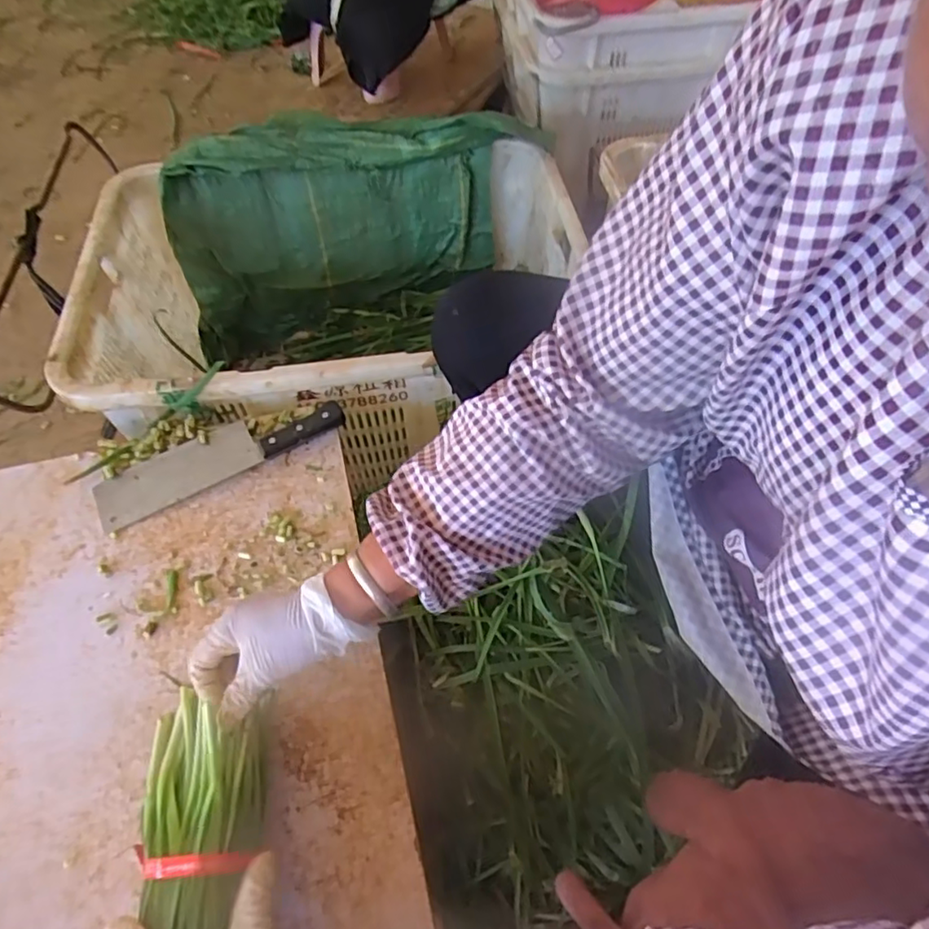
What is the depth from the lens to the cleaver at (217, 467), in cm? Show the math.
Edges: (98, 514), (333, 401)
Actual size across the line of sight ≈ 28.3 cm
Size in pixels = √((333 − 98)² + (514 − 401)²) = 261 px
Focal length ≈ 590 px
Distance from the camera = focal length × actual size / size in pixels = 590 × 28.3 / 261 = 64.0 cm
